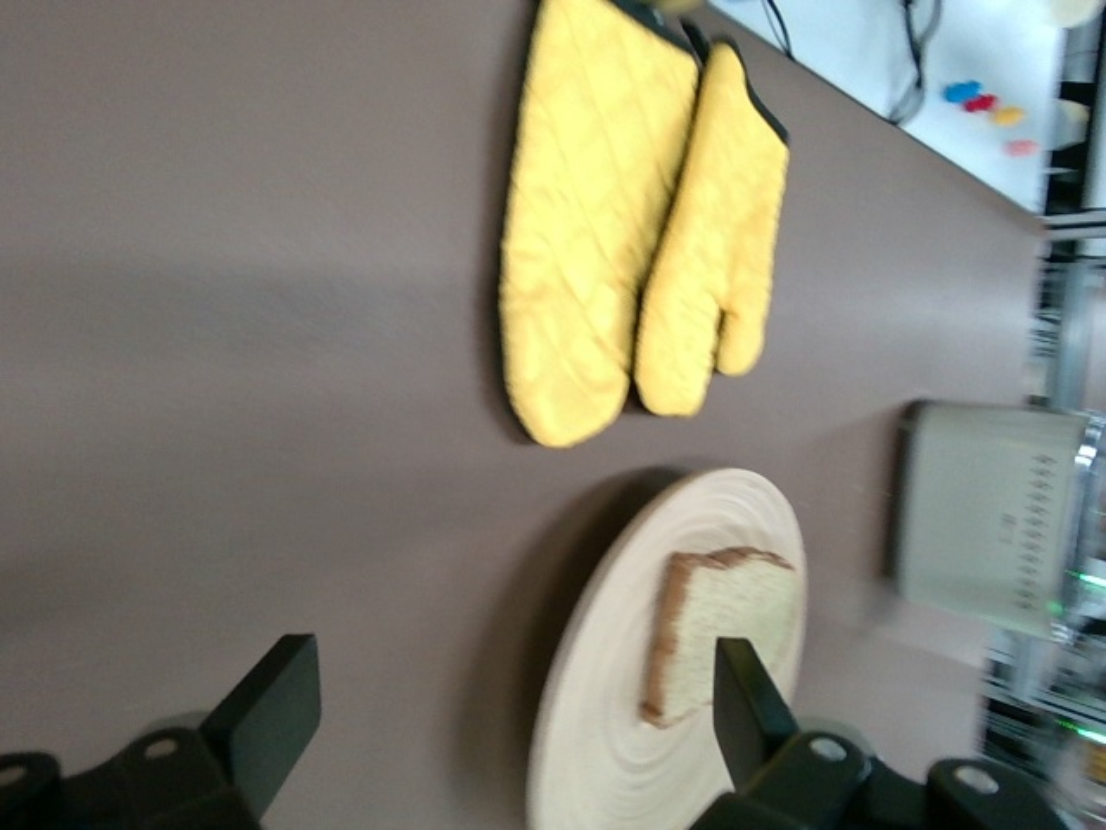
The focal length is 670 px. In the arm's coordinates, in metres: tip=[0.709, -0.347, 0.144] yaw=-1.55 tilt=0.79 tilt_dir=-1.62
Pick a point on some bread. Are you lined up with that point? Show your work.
Bread: at (735, 592)
Spot straight below the gripper: (273, 548)
Offset right in the image ≈ 0.283 m
Offset up in the image ≈ -0.091 m
Image right, in the arm's axes = (cos(yaw), sin(yaw)) = (cos(-1.55), sin(-1.55)) = (0.021, -1.000)
Image up, in the arm's axes = (-sin(yaw), cos(yaw)) = (1.000, 0.021)
Move = offset right × image right + offset up × image up = 0.283 × (0.021, -1.000) + (-0.091) × (1.000, 0.021) = (-0.085, -0.285) m
Goal = tip + move = (0.709, -0.347) + (-0.085, -0.285) = (0.624, -0.632) m
Length of the move = √((-0.085)² + (-0.285)²) = 0.297 m
Lined up (within 0.02 m)? 0.297 ≥ 0.02, so no
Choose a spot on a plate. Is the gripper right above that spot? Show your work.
Plate: at (609, 770)
Spot straight below the gripper: (273, 548)
Offset right in the image ≈ 0.181 m
Offset up in the image ≈ -0.181 m
Image right, in the arm's axes = (cos(yaw), sin(yaw)) = (cos(-1.55), sin(-1.55)) = (0.021, -1.000)
Image up, in the arm's axes = (-sin(yaw), cos(yaw)) = (1.000, 0.021)
Move = offset right × image right + offset up × image up = 0.181 × (0.021, -1.000) + (-0.181) × (1.000, 0.021) = (-0.177, -0.185) m
Goal = tip + move = (0.709, -0.347) + (-0.177, -0.185) = (0.532, -0.532) m
Length of the move = √((-0.177)² + (-0.185)²) = 0.256 m
Lined up (within 0.02 m)? 0.256 ≥ 0.02, so no
